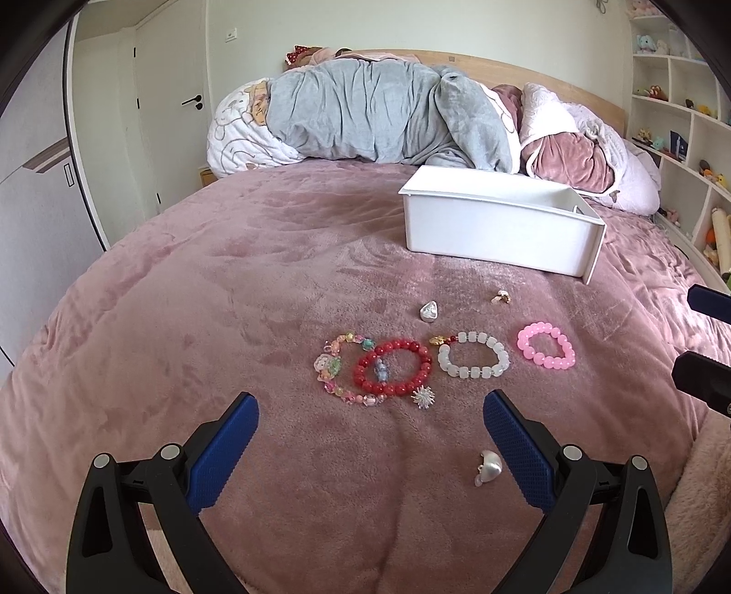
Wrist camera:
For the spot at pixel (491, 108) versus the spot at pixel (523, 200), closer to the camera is the spot at pixel (523, 200).
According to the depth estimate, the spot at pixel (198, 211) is 0.55 meters from the camera.
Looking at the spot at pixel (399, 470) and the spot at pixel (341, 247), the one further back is the spot at pixel (341, 247).
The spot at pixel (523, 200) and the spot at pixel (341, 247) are 0.34 meters apart.
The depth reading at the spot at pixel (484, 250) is 0.37 meters.
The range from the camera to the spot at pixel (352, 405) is 0.23 meters.
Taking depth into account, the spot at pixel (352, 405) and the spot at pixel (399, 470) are 0.07 meters apart.
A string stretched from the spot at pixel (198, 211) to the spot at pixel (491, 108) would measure 0.83 meters.
